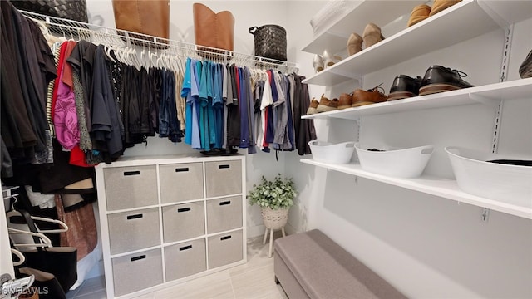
Question: What's the overall length of the white bowl located at column 395, row 160? Round it. Tell me briefly.
Answer: Roughly 0.3 m.

Question: From the hanging clothing rod located at column 151, row 40, how far is the pink garment located at column 66, row 116? Round it. Tell me briefly.
Answer: About 0.9 m.

Question: In this picture, how far from the camera is the hanging clothing rod? Round it. Tell me briefly.
Answer: Roughly 1.8 m from the viewpoint.

